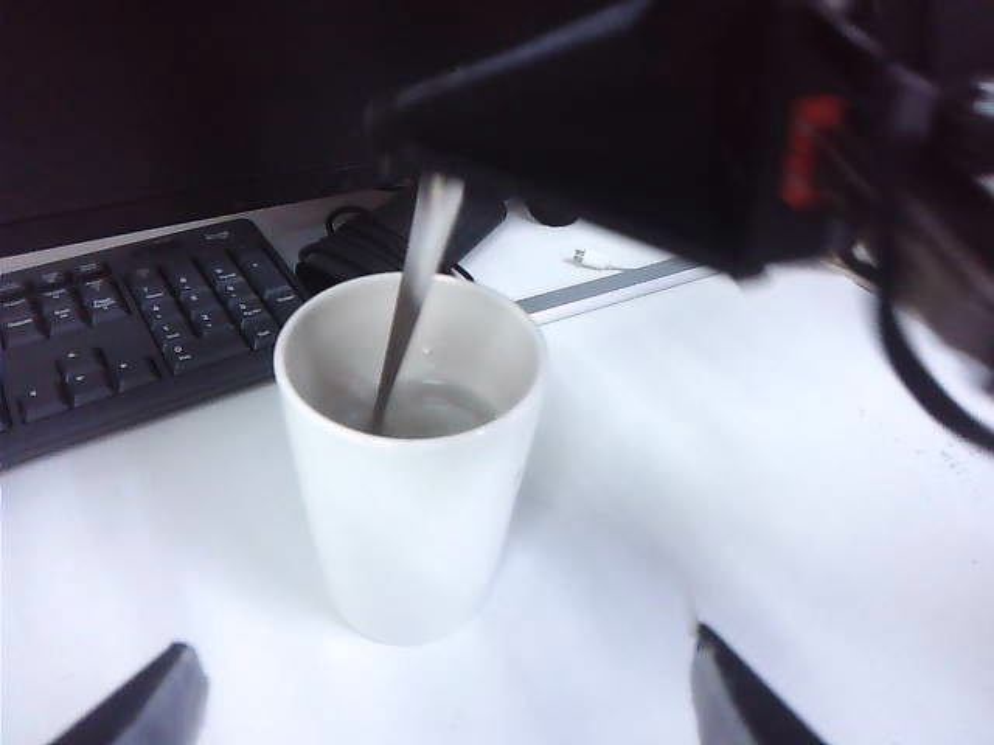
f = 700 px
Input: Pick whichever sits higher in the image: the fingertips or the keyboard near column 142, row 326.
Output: the keyboard near column 142, row 326
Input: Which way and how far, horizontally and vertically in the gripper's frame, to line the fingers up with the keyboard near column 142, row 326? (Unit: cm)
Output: left: 17.2 centimeters, down: 6.7 centimeters
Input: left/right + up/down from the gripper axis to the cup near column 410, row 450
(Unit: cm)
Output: left: 1.7 centimeters, down: 2.7 centimeters
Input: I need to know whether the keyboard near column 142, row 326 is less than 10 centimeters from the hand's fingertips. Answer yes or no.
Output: no
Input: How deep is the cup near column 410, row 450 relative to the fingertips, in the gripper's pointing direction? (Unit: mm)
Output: approximately 85 millimeters
